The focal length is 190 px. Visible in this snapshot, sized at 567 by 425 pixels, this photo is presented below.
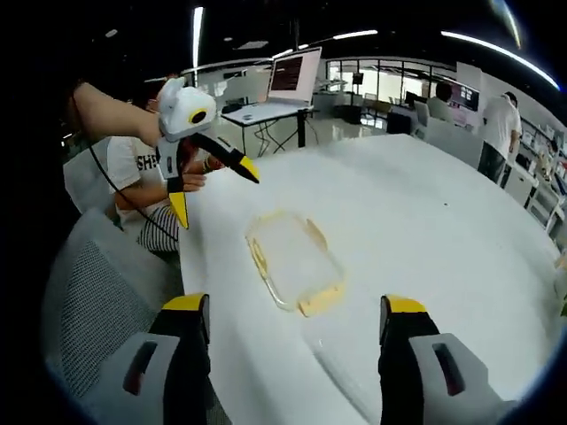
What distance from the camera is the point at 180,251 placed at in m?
0.302

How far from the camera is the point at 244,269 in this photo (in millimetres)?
273

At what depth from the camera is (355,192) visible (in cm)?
42.1

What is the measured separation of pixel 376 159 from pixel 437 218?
319mm

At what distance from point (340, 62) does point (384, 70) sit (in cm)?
134.3

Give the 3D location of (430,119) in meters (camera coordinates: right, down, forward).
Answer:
(0.993, -0.682, 0.927)

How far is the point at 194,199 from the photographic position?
17.16 inches

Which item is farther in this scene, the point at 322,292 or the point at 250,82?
the point at 250,82

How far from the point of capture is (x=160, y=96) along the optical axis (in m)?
0.163

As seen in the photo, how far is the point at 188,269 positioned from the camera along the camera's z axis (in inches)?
10.69

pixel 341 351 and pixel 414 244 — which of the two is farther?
pixel 414 244

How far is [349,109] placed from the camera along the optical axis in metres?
4.303

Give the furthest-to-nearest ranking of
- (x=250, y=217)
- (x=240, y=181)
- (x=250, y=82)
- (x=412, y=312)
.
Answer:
(x=250, y=82)
(x=240, y=181)
(x=250, y=217)
(x=412, y=312)

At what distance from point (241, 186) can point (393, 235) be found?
371 mm

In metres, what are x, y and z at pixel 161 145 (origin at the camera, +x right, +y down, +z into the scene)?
(-0.181, -0.099, 0.206)

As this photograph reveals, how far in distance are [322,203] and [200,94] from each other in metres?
0.306

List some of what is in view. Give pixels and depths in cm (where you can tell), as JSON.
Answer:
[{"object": "laptop", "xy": [296, 77], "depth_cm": 58.5}, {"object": "white table", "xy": [425, 221], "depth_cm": 32.9}, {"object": "grey mesh chair", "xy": [97, 291]}, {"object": "seated person", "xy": [133, 173]}]

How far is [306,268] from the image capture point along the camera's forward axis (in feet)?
0.883
